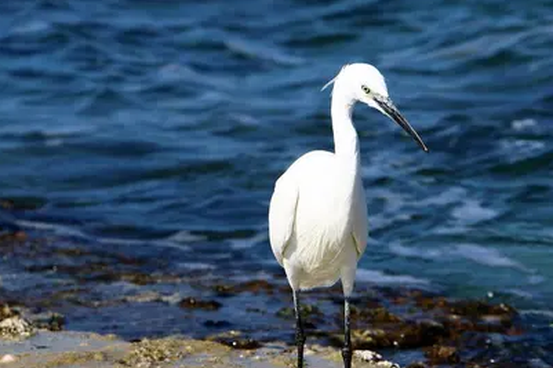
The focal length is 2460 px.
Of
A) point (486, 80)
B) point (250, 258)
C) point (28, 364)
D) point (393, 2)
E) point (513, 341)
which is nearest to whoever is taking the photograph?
point (28, 364)

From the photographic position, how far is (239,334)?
1629cm

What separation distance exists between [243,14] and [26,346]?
23756 mm

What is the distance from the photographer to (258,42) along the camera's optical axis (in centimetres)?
3569

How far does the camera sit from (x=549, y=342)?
56.1 ft

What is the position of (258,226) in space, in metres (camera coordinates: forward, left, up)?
(22.61, 0.16, -0.39)

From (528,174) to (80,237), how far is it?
18.1 feet

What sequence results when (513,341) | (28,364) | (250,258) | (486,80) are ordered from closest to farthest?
1. (28,364)
2. (513,341)
3. (250,258)
4. (486,80)

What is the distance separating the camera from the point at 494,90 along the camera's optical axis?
30453 millimetres

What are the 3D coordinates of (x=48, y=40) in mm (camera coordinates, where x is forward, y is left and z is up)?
(35747, 3303, 2081)

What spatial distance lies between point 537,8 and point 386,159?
9628 millimetres

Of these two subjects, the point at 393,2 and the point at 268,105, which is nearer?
the point at 268,105

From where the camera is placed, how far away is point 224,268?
20.2m

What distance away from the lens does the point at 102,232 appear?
22.1 m

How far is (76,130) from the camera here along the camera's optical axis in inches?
1126

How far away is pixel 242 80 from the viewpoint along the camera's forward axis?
107 ft

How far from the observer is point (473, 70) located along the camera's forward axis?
105 ft

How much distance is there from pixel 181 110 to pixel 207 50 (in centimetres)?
499

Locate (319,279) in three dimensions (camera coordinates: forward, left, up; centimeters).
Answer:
(1302, -23, -50)

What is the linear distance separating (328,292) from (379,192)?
5.78 metres

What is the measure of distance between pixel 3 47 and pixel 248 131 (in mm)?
7885

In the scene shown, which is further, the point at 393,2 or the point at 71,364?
the point at 393,2

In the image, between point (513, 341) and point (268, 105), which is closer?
point (513, 341)
